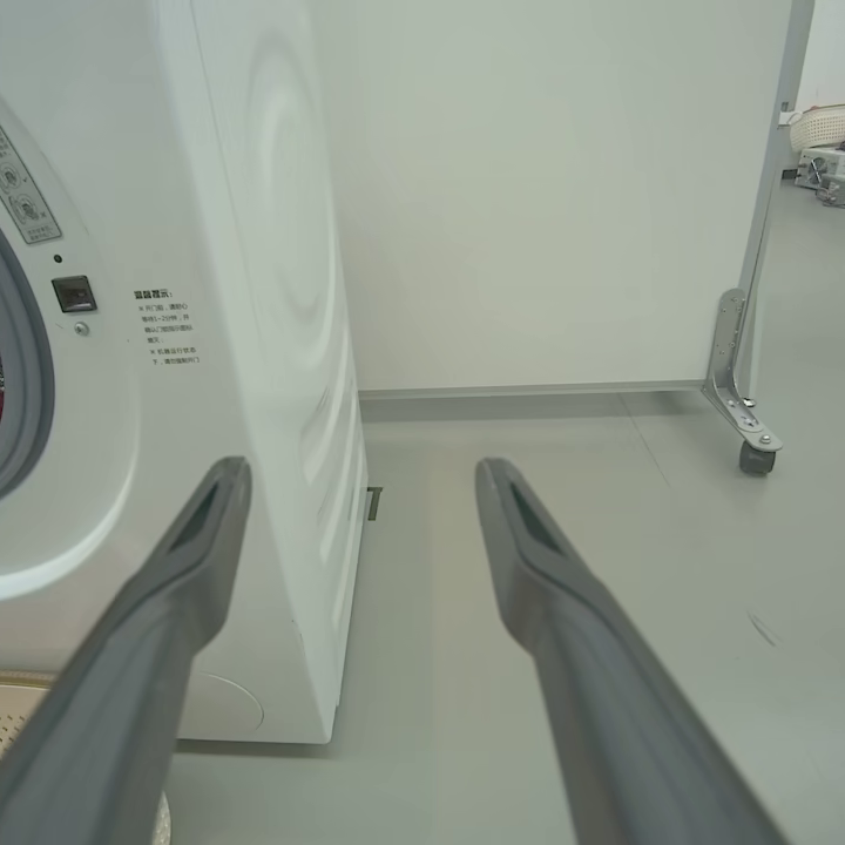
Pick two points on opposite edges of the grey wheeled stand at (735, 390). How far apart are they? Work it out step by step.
Physical size ≈ 24.7 cm
Endpoints: (718, 313), (754, 474)
Size in the image = √((754 - 718)² + (474 - 313)²) = 165 px
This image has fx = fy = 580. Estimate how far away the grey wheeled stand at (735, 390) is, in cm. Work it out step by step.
Depth = focal length · physical size / size in the image = 580 · 24.7 / 165 = 86.8 cm
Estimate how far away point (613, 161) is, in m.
0.77
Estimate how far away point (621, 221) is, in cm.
81.2
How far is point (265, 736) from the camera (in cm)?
52.2
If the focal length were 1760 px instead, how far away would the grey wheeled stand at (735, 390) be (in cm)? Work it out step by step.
Depth = focal length · physical size / size in the image = 1760 · 24.7 / 165 = 263.5 cm
